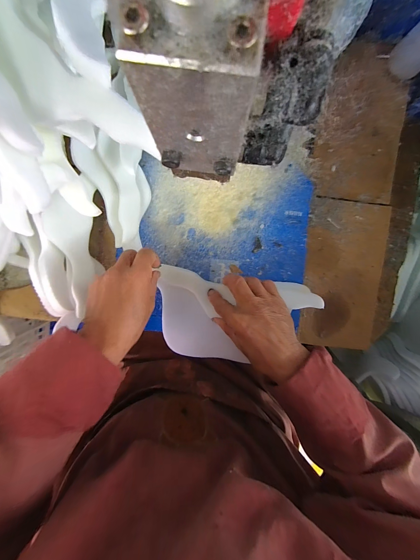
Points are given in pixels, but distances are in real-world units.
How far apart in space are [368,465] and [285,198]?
35.0cm

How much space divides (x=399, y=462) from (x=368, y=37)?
0.582 meters

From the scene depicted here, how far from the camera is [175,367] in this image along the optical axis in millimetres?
470

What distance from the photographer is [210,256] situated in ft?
1.223

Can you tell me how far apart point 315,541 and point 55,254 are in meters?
0.391

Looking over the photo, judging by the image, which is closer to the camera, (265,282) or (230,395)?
(265,282)

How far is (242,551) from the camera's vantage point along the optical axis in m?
0.169

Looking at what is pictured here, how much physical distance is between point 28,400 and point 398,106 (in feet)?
2.020

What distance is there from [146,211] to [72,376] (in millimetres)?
249

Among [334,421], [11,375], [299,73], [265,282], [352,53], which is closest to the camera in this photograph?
[299,73]

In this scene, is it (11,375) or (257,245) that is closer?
(11,375)

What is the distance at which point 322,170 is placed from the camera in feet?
1.204

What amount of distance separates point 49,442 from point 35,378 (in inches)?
2.41

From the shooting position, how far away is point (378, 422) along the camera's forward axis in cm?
26.6

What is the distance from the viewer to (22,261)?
321 mm

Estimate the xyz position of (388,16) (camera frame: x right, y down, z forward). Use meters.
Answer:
(0.255, -0.377, 0.328)

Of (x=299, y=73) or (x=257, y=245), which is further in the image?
(x=257, y=245)

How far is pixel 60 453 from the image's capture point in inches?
8.69

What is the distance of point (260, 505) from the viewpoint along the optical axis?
21.3 cm

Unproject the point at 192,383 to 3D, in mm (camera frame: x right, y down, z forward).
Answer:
(-32, 194, 428)

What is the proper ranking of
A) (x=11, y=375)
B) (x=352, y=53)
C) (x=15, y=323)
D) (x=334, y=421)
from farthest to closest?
(x=15, y=323), (x=352, y=53), (x=334, y=421), (x=11, y=375)

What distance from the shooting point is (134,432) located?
327 mm

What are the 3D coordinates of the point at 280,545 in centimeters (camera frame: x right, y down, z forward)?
(5.4, 20.5, 17.6)
